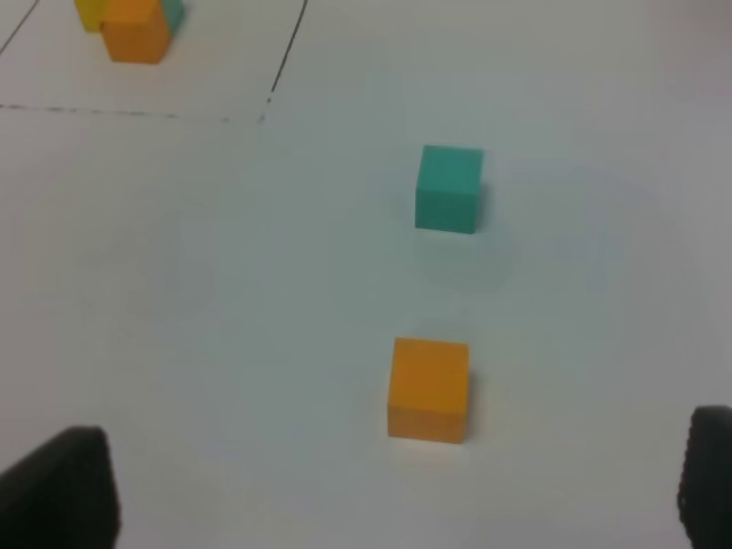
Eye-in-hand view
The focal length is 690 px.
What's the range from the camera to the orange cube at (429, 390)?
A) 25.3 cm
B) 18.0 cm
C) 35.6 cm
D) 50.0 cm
C
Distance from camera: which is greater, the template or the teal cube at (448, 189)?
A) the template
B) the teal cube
A
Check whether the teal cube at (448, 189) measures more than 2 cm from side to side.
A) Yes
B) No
A
